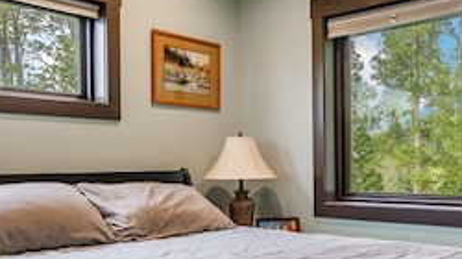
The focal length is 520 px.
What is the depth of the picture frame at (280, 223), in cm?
342.6
